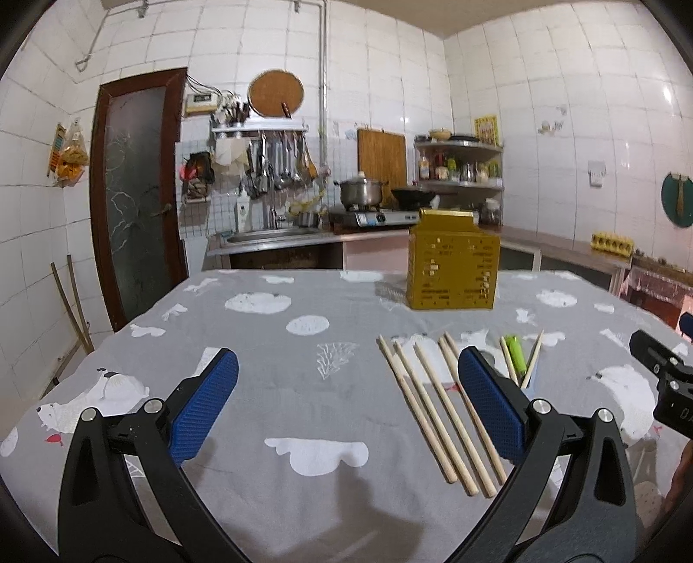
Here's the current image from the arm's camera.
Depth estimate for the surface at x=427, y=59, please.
about 181 cm

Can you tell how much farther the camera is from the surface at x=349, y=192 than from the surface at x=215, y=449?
about 129 cm

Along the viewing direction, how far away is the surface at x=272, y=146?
about 145 cm

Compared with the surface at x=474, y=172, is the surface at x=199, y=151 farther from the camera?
no

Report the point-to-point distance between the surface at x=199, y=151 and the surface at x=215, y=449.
about 157 cm

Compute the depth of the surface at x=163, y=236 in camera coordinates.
about 133 cm

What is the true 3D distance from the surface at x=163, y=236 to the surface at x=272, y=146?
about 86 cm

